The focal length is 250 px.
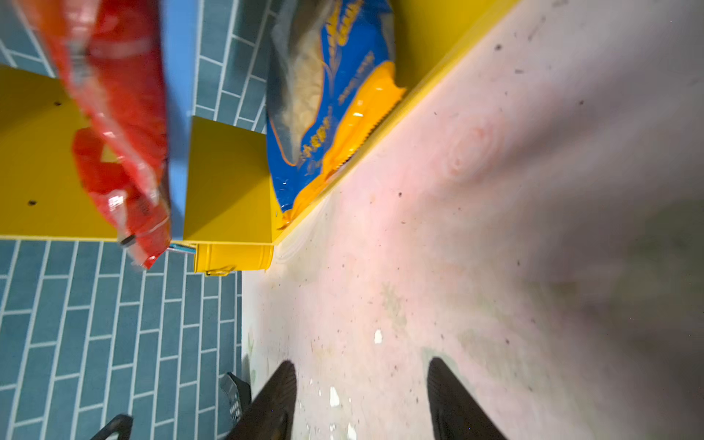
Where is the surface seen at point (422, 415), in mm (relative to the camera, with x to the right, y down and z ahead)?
(42, 114, 162)

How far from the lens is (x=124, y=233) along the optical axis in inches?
8.81

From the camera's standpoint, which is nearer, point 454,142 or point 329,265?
point 454,142

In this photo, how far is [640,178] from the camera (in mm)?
89

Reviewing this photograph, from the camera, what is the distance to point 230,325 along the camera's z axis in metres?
0.684

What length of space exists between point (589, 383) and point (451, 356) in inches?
2.48

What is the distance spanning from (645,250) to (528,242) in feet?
0.119

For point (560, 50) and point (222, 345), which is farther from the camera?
point (222, 345)

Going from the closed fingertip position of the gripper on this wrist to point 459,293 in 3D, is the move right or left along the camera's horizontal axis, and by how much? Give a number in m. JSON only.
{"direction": "right", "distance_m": 0.061}

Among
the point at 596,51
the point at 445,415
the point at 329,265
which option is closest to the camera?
the point at 445,415

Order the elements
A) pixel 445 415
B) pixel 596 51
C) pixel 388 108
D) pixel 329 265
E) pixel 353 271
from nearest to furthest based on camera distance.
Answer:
pixel 445 415 < pixel 596 51 < pixel 388 108 < pixel 353 271 < pixel 329 265

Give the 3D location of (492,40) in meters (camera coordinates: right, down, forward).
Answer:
(0.074, -0.097, 0.136)

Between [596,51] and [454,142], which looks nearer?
[596,51]

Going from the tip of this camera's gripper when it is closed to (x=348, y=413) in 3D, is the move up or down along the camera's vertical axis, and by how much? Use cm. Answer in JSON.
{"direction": "down", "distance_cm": 11.0}

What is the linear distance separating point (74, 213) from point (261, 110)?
0.376 meters

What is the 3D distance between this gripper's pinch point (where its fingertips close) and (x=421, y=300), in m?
0.086

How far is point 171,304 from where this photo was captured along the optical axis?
621 millimetres

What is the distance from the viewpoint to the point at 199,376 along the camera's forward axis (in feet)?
2.021

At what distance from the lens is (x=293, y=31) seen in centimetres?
20.3

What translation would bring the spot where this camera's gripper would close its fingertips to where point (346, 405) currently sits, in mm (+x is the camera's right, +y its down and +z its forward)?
(-9, 105, 139)

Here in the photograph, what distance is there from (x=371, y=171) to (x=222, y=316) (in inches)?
25.76

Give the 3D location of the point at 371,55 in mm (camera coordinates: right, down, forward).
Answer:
(8, -84, 128)

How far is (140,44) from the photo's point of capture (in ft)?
0.389

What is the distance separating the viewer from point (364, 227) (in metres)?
0.225

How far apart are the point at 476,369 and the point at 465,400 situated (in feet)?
0.245

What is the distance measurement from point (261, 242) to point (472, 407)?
38.8cm

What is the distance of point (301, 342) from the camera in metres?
0.326
